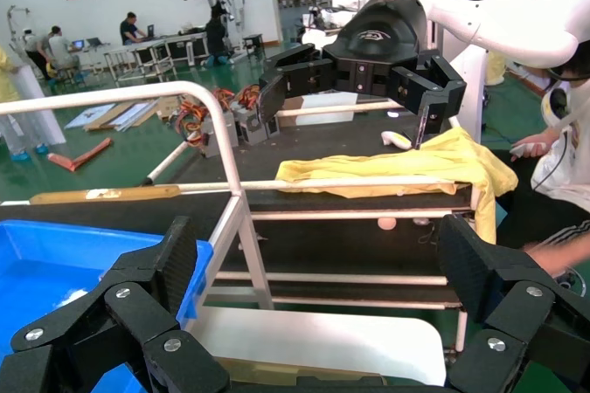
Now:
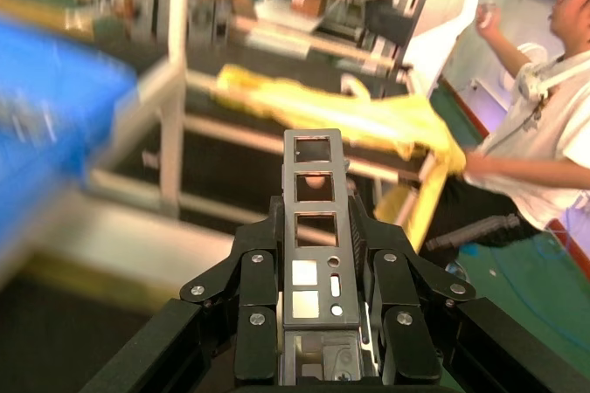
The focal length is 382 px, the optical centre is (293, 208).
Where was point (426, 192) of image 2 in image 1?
[479, 220]
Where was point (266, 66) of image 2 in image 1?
[315, 145]
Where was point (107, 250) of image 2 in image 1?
[220, 345]
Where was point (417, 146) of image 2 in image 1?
[459, 182]
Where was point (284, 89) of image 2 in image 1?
[331, 169]
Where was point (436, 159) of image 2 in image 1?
[480, 190]
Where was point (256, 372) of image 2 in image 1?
on the gripper
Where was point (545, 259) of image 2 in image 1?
out of view
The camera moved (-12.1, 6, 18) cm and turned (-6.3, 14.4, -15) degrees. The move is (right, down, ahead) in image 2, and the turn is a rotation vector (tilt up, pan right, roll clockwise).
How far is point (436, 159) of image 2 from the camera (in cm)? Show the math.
Match in image 1: (480, 190)
Lens distortion: small
Without the rotation = (480, 190) rotated by (6.3, -14.4, 15) degrees = (377, 185)
Disparity in x = 377 - 436 = -59 px
Pixels from centre = 377 - 293 = 84 px
Depth = (focal length · move right - pixels from centre · move ahead) / disparity = (382 · (-12.1) - 84 · 18) / (-59) = (-4622.2 - 1512) / (-59) = -6134.2 / (-59) = 104.0 cm
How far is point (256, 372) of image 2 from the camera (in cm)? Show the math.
Match in image 1: it moves with the camera, so can't triangulate
Depth by eye ≈ 8.4 cm
